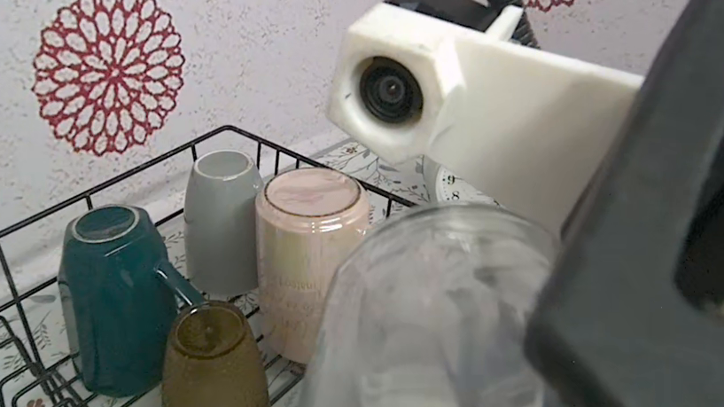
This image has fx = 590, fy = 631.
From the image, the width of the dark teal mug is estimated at 8.6cm.
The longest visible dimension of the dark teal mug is 12.4cm.
